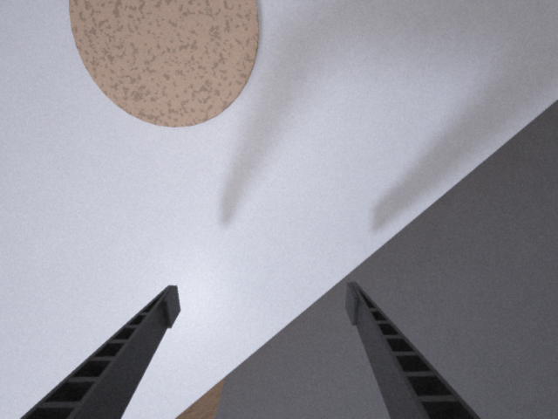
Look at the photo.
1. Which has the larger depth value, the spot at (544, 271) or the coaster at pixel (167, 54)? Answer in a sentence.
The spot at (544, 271) lies farther out.
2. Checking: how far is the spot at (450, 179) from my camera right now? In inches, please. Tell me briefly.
Roughly 6.3 inches from the viewpoint.
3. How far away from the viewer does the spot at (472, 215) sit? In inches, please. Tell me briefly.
Maybe 23.5 inches.
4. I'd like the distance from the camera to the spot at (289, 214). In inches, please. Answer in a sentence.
That's 6.7 inches.
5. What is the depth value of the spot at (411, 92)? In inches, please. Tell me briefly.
5.8 inches or so.
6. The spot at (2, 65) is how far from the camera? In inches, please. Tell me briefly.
Somewhere near 6.0 inches.
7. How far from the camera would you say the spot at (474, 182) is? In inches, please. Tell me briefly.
Depth: 26.1 inches.
